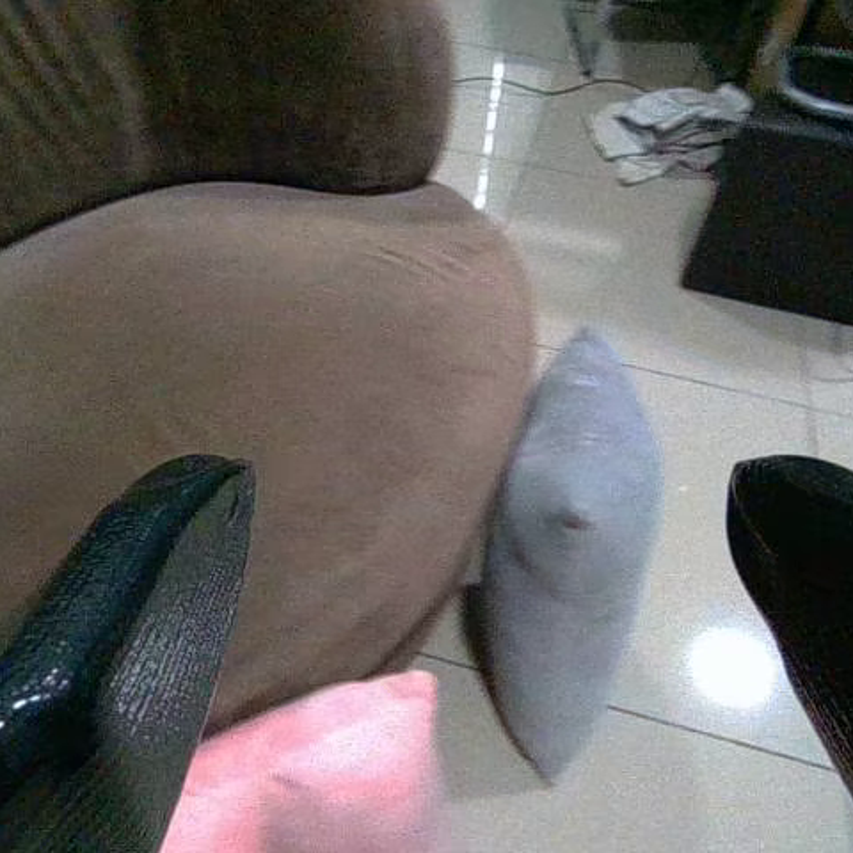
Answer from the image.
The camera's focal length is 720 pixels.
Operator: Length of the grey pillow?
A. 42 cm B. 20 cm
Robot: A. 42 cm
Operator: How far from the camera would you say the grey pillow is?
A. 101 cm B. 53 cm
Robot: B. 53 cm
Operator: Width of the grey pillow please.
A. 121 cm B. 14 cm C. 28 cm D. 58 cm
Robot: B. 14 cm
